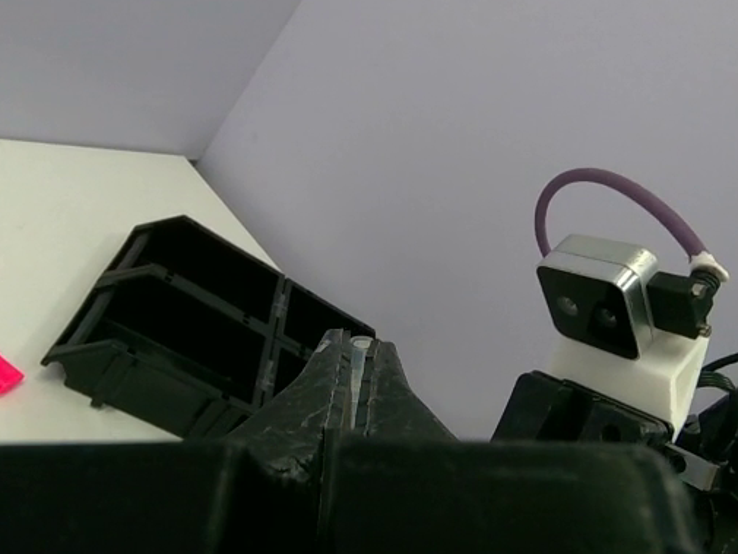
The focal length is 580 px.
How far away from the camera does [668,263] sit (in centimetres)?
67.1

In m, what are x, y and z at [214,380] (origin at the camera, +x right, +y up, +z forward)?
(-0.166, -0.112, 0.620)

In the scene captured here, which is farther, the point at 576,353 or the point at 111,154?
the point at 111,154

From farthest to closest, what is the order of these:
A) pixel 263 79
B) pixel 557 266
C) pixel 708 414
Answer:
pixel 263 79
pixel 708 414
pixel 557 266

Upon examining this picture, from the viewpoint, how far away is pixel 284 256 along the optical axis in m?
0.923

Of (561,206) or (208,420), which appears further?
(561,206)

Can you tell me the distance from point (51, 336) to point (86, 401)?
7.5 cm

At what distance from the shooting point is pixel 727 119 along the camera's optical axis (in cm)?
62.7

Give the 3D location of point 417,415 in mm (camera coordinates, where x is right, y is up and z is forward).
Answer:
(8, -22, 91)

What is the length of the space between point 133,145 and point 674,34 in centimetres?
72.8

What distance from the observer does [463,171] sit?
2.537 feet

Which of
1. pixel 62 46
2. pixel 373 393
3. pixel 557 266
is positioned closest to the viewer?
pixel 373 393

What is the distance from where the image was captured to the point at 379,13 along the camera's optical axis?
2.632 ft

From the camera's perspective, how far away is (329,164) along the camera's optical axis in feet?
2.842

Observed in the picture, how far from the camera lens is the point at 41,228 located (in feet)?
2.045

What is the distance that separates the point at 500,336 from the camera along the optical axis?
0.778 m

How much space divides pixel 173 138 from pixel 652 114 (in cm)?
67.8

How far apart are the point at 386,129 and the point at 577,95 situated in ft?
0.855

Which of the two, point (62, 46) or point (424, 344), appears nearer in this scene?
point (62, 46)

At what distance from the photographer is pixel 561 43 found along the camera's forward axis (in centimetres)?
69.9

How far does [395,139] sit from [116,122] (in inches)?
15.11

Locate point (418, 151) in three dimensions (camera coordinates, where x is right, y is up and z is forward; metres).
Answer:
(0.069, 0.174, 0.799)
